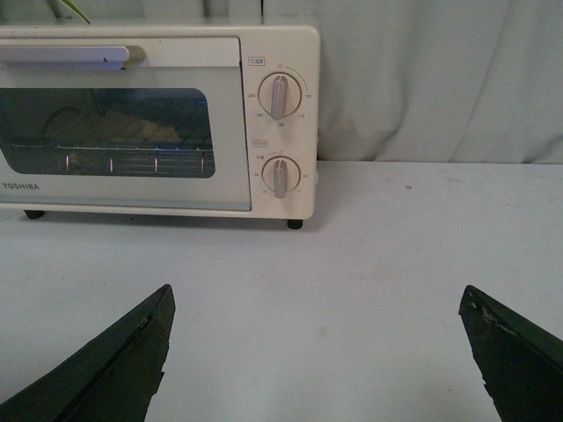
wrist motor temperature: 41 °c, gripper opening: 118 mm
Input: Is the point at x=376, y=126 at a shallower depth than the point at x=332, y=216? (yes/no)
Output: no
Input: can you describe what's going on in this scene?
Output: a cream-coloured toaster oven with two knobs sits at the back left of a pale, mostly empty surface, with its door shut. a pale curtain hangs behind it. two dark gripper fingers reach in from the bottom corners, and they aren't holding anything visible.
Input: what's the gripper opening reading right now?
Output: 118 mm
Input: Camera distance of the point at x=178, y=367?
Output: 25 cm
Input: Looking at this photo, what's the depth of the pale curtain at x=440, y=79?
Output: 47 cm
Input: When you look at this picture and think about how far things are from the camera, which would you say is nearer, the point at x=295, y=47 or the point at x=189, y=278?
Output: the point at x=295, y=47
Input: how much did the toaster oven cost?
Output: can't tell from a photo
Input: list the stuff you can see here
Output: a toaster oven, a pale tabletop, a curtain, two dark gripper fingers and a bit of something green at the top left.
